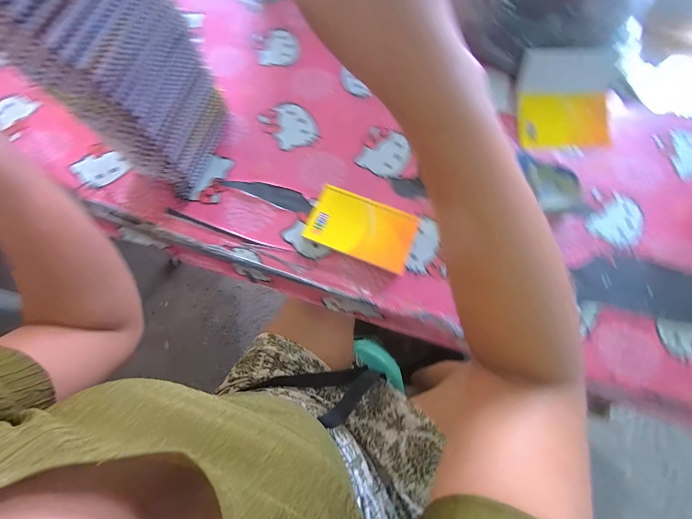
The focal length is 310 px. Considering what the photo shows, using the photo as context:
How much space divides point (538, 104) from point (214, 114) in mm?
464

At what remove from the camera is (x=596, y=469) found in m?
1.106

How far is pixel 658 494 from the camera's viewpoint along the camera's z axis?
3.297ft

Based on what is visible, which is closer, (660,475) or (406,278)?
(406,278)

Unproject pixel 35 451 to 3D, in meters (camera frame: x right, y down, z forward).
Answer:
(-0.155, 0.096, 0.153)

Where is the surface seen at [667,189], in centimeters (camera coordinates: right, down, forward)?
(44.9, -9.7, 42.8)

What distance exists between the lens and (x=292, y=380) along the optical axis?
480 millimetres

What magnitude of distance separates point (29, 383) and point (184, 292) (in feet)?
3.571

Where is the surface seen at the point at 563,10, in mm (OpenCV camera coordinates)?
(277, -318, 390)

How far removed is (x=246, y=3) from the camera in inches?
21.04

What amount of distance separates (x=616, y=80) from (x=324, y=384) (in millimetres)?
629

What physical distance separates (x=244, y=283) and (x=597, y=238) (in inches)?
44.50

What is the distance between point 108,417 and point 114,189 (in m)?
0.341

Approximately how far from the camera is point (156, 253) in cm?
120.1

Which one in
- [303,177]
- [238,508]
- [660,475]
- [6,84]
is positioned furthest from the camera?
[660,475]

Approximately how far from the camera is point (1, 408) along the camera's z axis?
194 millimetres

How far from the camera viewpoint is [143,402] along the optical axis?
0.211 m

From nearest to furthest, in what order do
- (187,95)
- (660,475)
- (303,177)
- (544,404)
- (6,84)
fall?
(544,404), (187,95), (303,177), (6,84), (660,475)

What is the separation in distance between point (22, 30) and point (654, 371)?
651mm

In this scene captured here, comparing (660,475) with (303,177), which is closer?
(303,177)

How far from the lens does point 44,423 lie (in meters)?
0.170

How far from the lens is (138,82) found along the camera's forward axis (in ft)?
0.955

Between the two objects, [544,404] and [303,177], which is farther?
[303,177]
